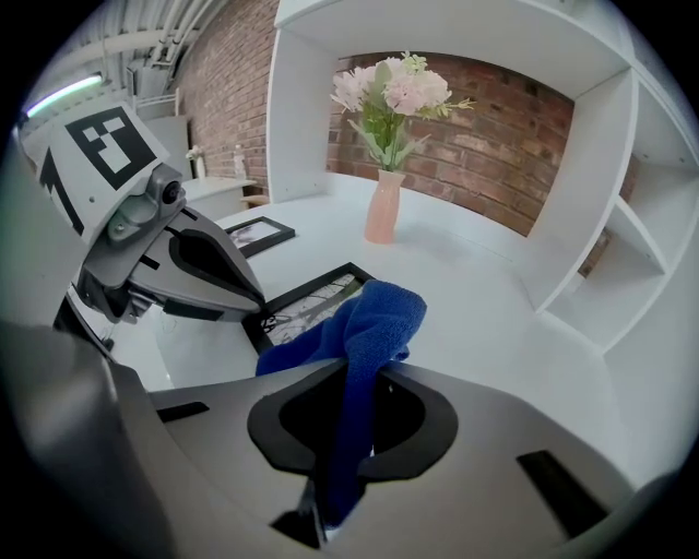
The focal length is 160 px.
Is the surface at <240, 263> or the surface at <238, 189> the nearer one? the surface at <240, 263>
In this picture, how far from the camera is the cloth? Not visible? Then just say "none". about 10.7 cm
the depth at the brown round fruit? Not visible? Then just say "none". none
